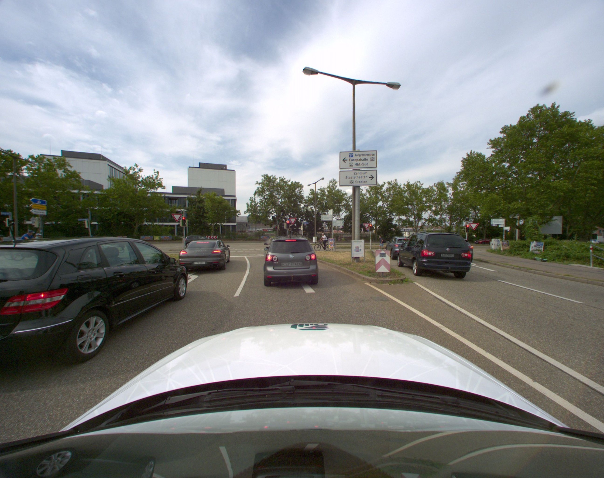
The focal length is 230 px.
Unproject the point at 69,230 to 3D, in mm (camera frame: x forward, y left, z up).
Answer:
(35357, 37121, 1125)

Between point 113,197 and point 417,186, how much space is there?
60.2 meters

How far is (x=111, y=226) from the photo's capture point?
119 ft

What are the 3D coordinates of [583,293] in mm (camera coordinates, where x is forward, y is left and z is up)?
(6388, -7845, -1569)

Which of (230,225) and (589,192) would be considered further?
(230,225)

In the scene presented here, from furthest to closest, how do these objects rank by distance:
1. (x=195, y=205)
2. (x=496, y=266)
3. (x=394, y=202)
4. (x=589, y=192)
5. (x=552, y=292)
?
1. (x=394, y=202)
2. (x=195, y=205)
3. (x=589, y=192)
4. (x=496, y=266)
5. (x=552, y=292)

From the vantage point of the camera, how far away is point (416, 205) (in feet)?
181

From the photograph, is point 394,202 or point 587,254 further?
point 394,202

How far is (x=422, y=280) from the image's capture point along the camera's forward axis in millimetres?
7860

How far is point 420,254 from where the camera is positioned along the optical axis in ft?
27.6

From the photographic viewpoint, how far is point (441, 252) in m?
8.10

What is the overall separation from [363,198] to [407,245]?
42994 mm

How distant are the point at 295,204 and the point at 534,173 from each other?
120 feet

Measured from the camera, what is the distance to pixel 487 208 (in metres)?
34.0

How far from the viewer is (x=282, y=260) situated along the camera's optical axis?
6735mm

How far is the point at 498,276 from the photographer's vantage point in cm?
929

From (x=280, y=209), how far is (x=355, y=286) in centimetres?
3750

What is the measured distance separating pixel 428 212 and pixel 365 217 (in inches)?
608

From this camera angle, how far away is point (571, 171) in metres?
30.7

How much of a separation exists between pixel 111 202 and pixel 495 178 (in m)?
62.6

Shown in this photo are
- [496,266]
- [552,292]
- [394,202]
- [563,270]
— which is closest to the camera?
[552,292]

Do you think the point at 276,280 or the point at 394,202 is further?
the point at 394,202

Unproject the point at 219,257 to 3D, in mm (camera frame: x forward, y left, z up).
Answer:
(9821, 3753, -844)
